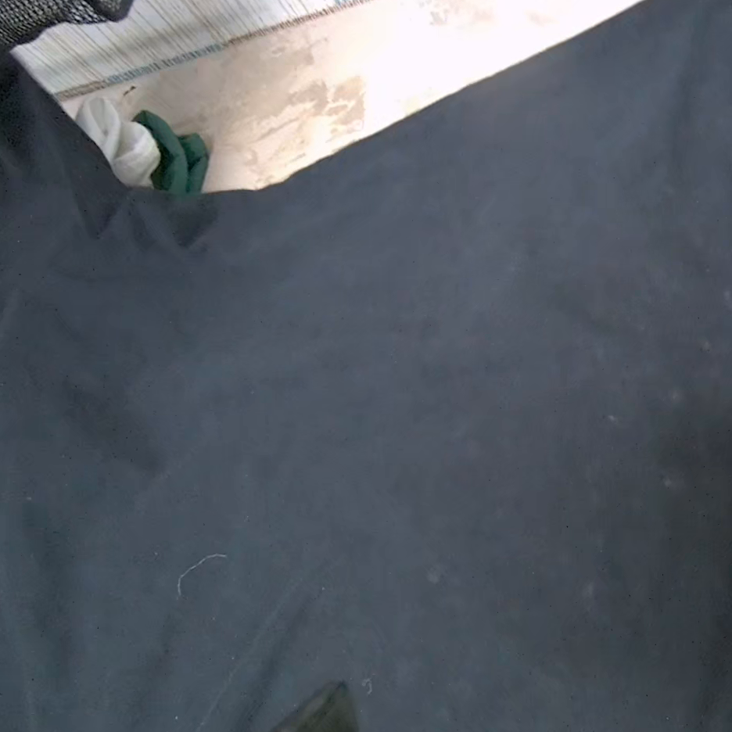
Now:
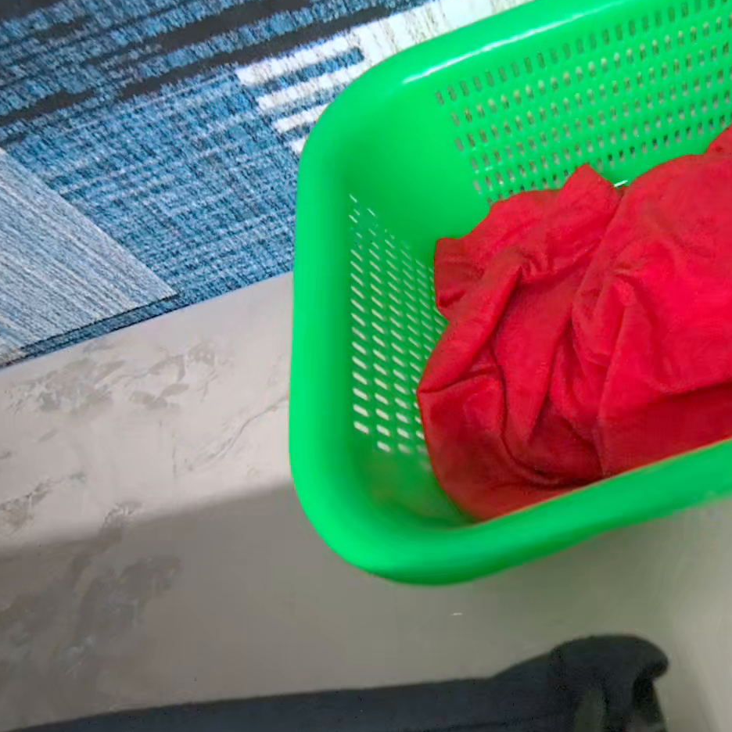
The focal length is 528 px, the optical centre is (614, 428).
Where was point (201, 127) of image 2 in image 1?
out of view
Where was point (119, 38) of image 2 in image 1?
out of view
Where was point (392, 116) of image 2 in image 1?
out of view
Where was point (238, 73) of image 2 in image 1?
out of view
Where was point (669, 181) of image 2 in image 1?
out of view
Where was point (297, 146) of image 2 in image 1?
out of view
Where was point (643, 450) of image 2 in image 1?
out of view
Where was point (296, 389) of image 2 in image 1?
out of view
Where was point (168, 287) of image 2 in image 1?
out of view
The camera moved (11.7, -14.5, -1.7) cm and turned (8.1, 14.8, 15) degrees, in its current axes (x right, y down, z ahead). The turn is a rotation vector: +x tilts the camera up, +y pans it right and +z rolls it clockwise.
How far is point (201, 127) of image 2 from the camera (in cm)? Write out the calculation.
In image 1: out of view, so can't triangulate
Depth ~ 31.1 cm
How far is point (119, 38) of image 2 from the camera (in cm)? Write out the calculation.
In image 1: out of view, so can't triangulate
Depth ~ 27.0 cm
